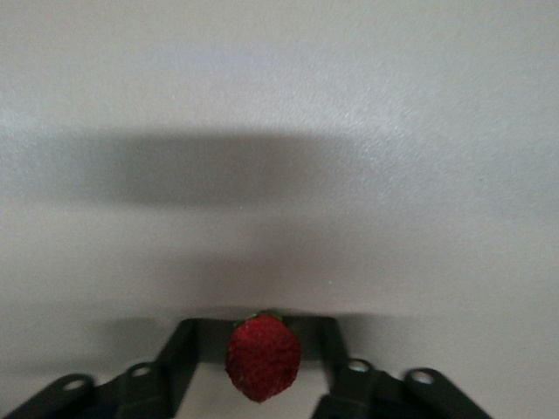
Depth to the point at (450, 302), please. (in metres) Roughly 0.150 metres
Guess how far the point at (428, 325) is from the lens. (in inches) Roughly 6.0 inches
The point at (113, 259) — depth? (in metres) Roughly 0.146 metres
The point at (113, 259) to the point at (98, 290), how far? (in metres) Roughly 0.016 metres
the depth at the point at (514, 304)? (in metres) Roughly 0.150 metres
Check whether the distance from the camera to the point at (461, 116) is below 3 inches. Nope
